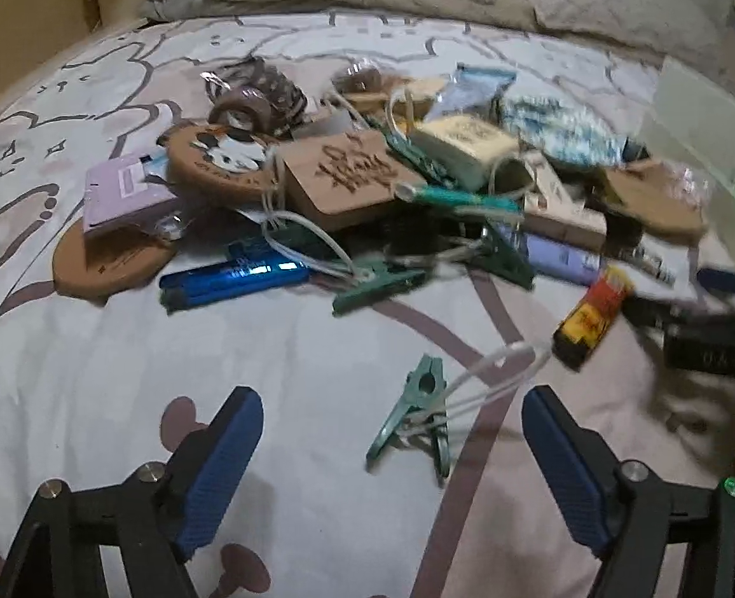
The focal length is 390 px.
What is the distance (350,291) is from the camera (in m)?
0.188

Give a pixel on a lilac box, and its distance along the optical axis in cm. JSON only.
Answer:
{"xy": [126, 193], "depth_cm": 20.0}

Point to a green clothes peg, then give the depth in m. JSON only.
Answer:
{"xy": [426, 392], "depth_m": 0.154}

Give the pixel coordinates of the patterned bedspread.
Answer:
(44, 361)

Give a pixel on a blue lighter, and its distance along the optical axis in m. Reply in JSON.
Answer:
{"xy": [234, 282], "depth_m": 0.190}

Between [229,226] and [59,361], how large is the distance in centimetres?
12.9

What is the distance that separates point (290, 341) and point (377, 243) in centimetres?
8.0

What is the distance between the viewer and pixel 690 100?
0.250 metres

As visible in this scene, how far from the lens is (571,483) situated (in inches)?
3.00

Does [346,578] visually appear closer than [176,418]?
Yes

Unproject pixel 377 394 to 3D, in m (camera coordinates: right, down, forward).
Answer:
(0.004, 0.040, 0.161)

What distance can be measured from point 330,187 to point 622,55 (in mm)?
964

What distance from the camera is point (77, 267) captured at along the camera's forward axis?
0.183 m

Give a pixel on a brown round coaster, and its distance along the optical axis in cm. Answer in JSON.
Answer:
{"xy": [104, 264], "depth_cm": 18.6}

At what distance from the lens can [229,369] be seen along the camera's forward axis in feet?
0.537

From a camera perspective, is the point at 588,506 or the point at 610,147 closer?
the point at 588,506

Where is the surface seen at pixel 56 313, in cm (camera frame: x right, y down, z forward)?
(-17.6, 0.9, 16.9)

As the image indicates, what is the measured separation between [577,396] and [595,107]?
17.12 inches

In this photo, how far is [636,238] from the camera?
215mm

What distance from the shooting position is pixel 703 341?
12.9 cm

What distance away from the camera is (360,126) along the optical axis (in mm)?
253

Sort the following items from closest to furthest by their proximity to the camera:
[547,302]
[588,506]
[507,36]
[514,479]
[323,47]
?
[588,506] → [514,479] → [547,302] → [323,47] → [507,36]
